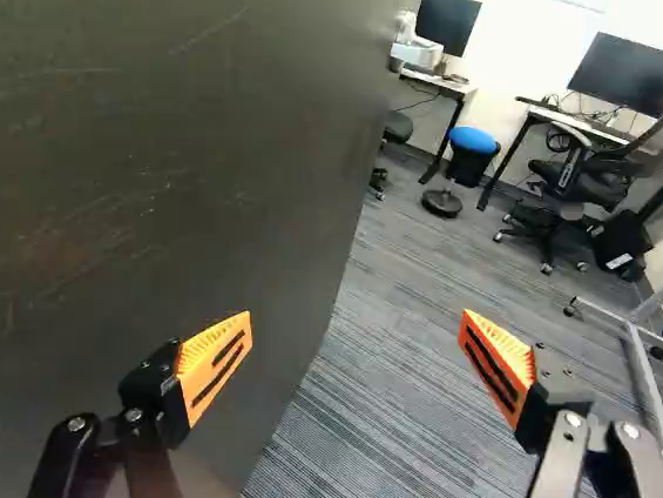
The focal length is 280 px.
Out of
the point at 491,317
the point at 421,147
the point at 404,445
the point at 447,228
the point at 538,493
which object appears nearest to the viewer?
the point at 538,493

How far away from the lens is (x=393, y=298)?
53.09 inches

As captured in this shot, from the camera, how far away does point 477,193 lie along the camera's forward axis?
252.0 cm

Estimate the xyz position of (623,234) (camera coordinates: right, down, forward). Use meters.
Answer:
(2.166, -0.112, 1.902)

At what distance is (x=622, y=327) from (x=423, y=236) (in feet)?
4.000

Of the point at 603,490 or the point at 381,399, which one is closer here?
the point at 603,490

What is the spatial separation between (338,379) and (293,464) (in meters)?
0.288

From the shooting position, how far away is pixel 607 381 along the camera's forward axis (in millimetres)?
1165

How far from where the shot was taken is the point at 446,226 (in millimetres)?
1979

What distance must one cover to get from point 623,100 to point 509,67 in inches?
32.57

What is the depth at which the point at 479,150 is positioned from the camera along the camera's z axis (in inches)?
66.49

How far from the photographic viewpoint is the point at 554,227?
6.287 ft

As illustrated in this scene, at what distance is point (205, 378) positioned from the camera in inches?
5.50

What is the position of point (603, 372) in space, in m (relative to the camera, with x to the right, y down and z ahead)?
(1.280, 0.582, 1.195)

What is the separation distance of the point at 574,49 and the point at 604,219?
53.40 inches

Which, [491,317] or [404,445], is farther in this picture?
[491,317]

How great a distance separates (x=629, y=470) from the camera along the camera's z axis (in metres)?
0.078

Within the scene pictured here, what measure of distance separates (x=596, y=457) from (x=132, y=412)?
172mm

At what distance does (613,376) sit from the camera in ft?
3.898

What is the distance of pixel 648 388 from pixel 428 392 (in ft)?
3.170

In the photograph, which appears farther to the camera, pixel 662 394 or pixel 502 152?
pixel 502 152

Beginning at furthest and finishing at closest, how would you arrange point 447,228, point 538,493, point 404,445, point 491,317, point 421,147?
1. point 421,147
2. point 447,228
3. point 491,317
4. point 404,445
5. point 538,493

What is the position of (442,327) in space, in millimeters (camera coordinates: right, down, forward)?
(521, 363, 1263)
